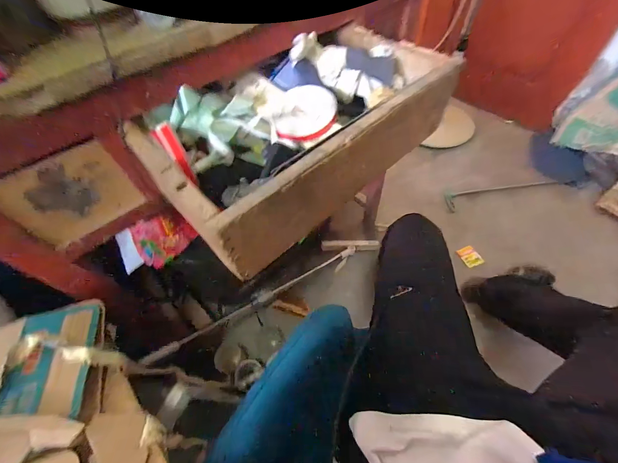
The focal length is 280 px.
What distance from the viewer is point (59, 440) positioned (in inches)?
11.57

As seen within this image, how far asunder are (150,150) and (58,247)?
0.197m

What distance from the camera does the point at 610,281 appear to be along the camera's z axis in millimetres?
977

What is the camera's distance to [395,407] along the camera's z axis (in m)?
0.449

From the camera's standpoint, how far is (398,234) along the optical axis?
0.601m

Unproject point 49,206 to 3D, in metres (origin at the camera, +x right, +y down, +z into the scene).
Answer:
(-0.329, -0.032, 0.353)

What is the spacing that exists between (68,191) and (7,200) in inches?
2.17

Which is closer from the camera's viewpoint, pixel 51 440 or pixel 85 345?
pixel 51 440

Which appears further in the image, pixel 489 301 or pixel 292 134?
pixel 489 301

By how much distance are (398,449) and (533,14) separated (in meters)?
1.709

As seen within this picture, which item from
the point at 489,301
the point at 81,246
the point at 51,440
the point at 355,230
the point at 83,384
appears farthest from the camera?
the point at 355,230

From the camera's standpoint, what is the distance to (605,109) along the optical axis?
41.97 inches

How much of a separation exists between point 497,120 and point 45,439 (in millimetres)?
1758

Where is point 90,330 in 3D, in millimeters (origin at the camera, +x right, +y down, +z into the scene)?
(-296, 134, 377)

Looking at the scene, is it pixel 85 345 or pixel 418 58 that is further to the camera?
pixel 418 58

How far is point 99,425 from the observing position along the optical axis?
30.3cm

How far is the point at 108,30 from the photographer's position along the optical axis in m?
0.285

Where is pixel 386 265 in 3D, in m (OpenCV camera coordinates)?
(0.158, 0.071, 0.572)

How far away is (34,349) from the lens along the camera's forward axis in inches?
13.68

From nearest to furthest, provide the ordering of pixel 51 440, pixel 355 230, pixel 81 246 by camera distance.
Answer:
pixel 51 440, pixel 81 246, pixel 355 230

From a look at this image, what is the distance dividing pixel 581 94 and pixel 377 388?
145.3cm

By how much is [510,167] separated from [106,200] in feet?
4.803

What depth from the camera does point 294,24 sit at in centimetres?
44.0
